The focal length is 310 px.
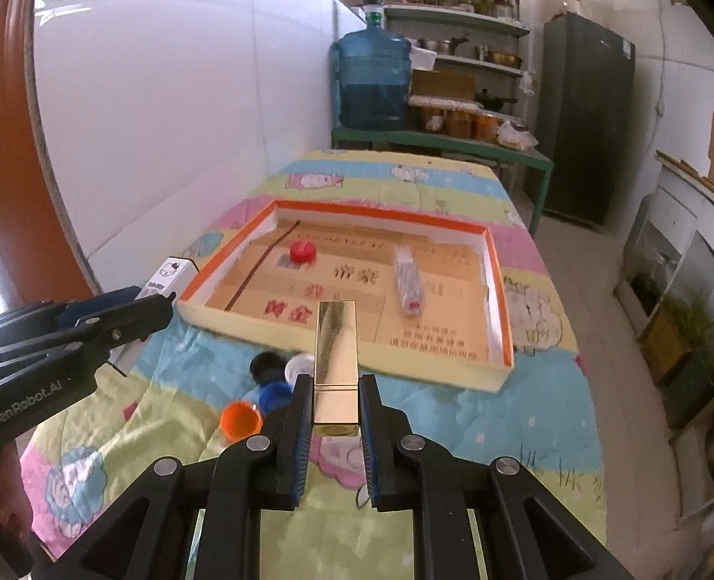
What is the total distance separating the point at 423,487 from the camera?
0.197 feet

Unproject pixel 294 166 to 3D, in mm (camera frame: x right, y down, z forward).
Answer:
(-144, -292, 670)

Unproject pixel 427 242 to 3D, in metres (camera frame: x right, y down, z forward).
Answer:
(0.091, -0.062, 0.388)

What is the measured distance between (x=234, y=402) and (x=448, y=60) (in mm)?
2262

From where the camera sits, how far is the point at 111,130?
22.5 cm

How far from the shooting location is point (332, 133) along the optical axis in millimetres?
1007

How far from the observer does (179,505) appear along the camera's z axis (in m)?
0.053

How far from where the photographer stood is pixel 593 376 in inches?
32.38

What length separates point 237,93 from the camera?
440mm

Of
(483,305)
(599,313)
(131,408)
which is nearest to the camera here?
(131,408)

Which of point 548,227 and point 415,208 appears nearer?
point 415,208

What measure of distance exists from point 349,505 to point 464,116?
116.3 cm

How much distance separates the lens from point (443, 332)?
0.889 ft

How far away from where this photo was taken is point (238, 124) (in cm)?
47.1

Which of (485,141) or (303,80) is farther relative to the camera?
(485,141)

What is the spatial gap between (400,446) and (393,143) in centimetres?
110.4

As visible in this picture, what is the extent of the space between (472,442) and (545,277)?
0.260 meters
